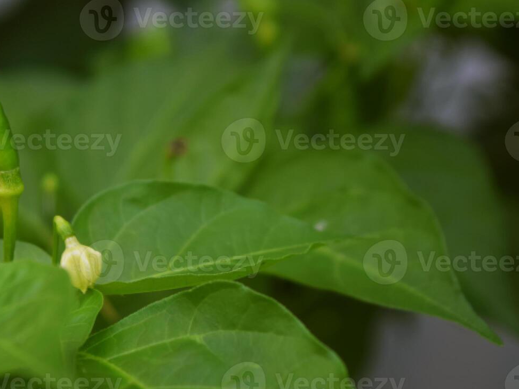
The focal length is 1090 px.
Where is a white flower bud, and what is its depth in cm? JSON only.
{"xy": [80, 263], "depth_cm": 22.2}
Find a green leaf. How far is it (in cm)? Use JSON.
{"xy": [183, 235], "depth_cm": 23.6}
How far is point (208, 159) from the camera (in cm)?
29.7
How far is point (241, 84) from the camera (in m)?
0.31
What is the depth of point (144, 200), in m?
0.24
